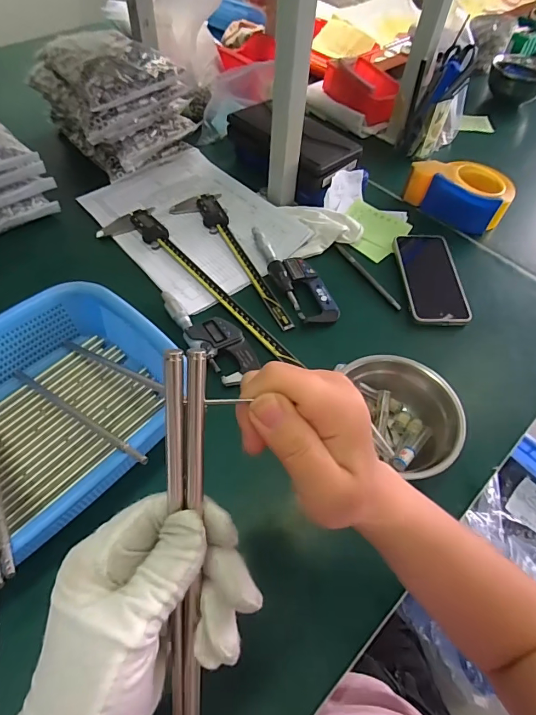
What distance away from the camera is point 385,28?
1037 millimetres

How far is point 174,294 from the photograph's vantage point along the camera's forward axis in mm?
532

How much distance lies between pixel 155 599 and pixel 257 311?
382mm

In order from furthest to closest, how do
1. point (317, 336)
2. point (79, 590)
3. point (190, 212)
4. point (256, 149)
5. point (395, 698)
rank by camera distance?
point (256, 149) → point (190, 212) → point (317, 336) → point (395, 698) → point (79, 590)

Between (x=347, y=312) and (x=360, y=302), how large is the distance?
25mm

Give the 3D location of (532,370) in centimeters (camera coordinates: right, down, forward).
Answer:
(29.5, 1.5, 47.1)

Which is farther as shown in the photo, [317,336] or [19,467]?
[317,336]

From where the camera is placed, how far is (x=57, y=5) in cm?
129.4

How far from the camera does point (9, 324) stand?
0.428 metres

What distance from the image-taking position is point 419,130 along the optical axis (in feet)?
2.227

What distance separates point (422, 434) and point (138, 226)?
1.495 feet

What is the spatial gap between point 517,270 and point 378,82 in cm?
44.5

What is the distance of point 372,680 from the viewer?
1.306ft

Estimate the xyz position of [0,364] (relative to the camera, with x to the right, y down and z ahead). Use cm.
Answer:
(-27.8, 0.7, 44.0)

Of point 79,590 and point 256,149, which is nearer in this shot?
point 79,590

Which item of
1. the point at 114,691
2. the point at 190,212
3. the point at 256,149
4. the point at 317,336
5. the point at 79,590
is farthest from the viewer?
the point at 256,149

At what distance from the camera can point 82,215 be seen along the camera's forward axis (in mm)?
604

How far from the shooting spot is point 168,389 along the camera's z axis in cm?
17.5

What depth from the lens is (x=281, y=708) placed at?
12.75 inches

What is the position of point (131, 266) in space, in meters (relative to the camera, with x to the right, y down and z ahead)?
(-0.182, -0.121, 0.564)

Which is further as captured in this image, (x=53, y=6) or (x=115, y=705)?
(x=53, y=6)

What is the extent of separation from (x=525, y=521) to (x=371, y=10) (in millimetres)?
1243

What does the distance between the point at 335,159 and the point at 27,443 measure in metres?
0.515
